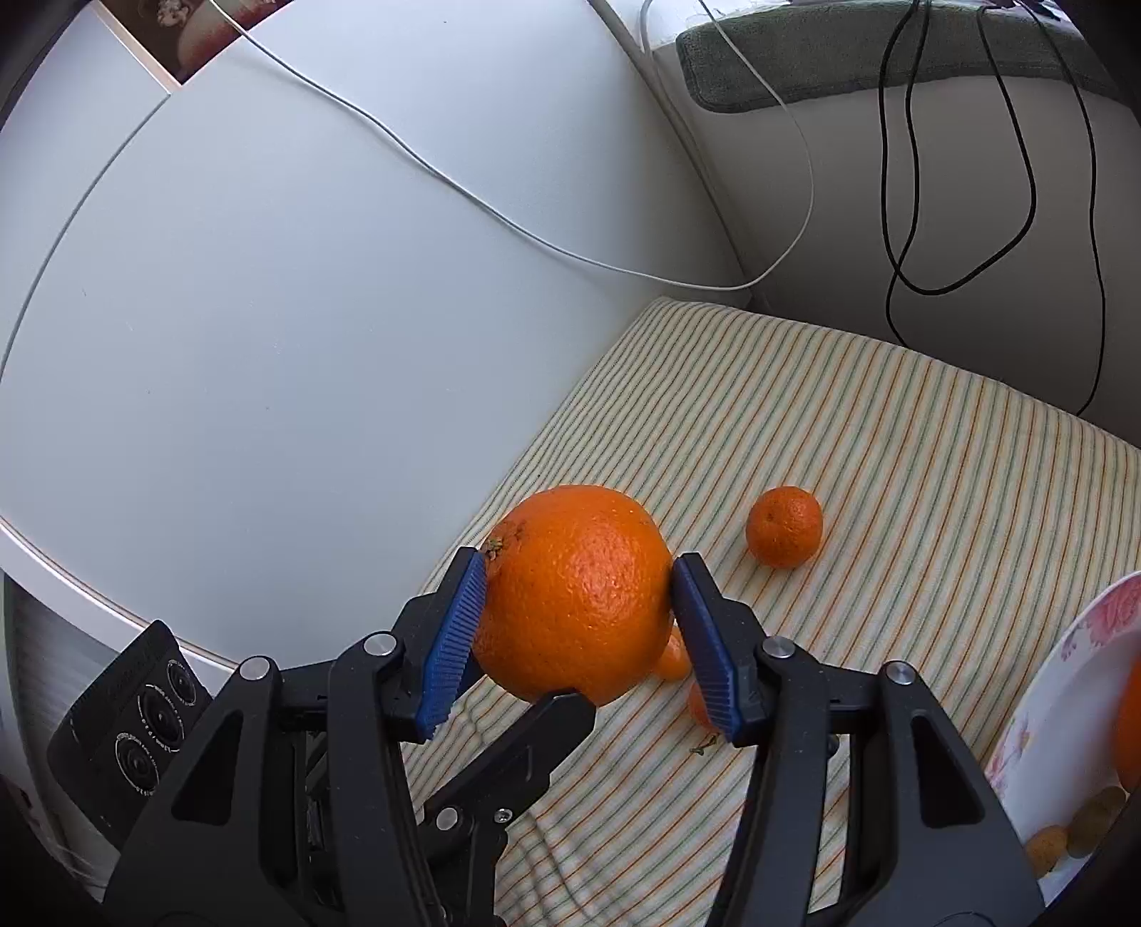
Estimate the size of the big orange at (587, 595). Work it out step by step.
Physical span ~ 4.9 cm
Edges: (487, 588), (669, 601)
Span in the image = sqrt((669 - 487)**2 + (601 - 588)**2) = 182 px
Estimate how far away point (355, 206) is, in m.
0.216
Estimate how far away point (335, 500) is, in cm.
27.2
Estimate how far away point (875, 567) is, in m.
0.164
